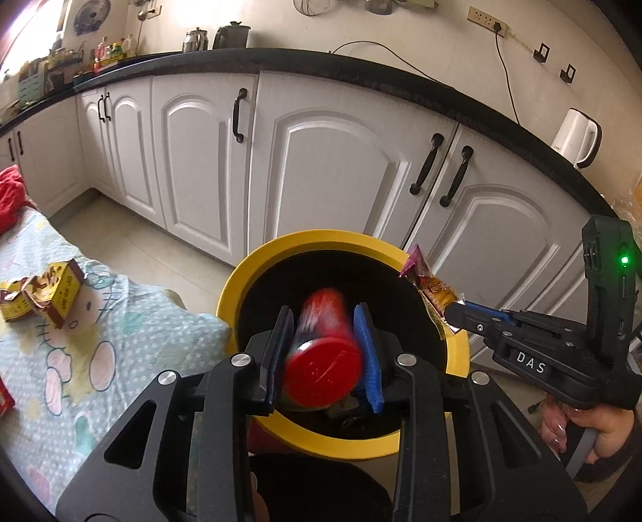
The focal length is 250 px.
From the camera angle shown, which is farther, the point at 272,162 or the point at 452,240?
the point at 272,162

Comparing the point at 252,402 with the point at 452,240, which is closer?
the point at 252,402

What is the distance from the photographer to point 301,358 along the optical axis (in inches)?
3.35

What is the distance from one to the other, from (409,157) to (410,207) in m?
0.102

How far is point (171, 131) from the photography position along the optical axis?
1.780ft

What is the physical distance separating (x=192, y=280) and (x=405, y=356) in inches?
35.30

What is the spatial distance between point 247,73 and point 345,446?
595 millimetres

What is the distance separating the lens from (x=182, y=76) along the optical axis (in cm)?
42.6

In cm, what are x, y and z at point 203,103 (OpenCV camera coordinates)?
(-28.1, -36.4, 46.2)

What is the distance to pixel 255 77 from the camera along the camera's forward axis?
0.392 m

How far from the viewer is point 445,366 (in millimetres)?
230

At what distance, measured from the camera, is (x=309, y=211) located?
1.804 ft

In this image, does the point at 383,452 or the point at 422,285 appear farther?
the point at 422,285

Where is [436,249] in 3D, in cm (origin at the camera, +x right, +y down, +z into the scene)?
(24.8, -1.3, 48.7)

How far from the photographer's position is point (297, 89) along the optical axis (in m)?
0.388

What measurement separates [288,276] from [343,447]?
0.214m

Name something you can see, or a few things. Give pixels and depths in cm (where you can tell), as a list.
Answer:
- yellow-rimmed black trash bin [257,273]: 26.5 cm
- cartoon-print sheet [120,333]: 12.1 cm
- red-lidded candy can [323,361]: 8.5 cm
- yellow crumpled box [52,293]

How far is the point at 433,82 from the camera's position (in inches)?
11.29
